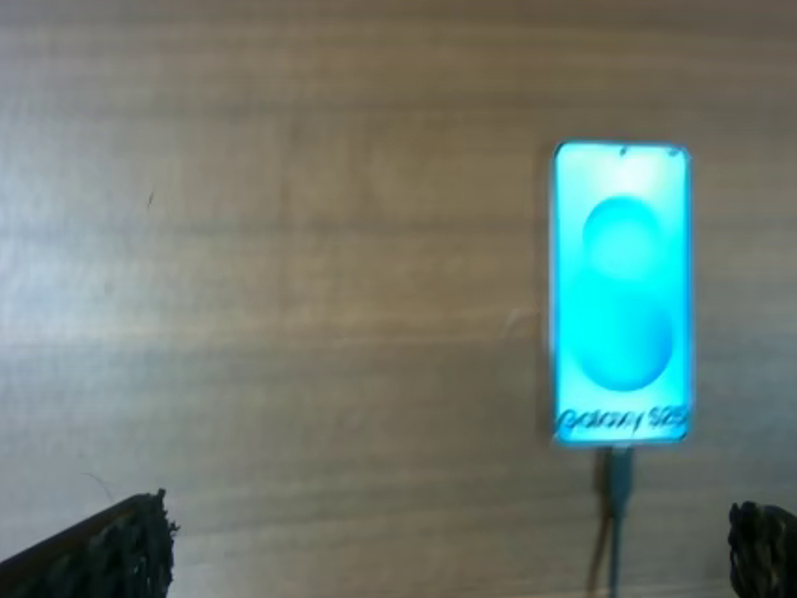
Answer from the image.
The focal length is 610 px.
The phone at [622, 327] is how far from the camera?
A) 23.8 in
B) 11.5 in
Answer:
B)
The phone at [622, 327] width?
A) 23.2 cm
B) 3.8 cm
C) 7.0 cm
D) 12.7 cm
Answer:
C)
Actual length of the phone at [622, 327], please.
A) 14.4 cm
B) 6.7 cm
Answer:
A)
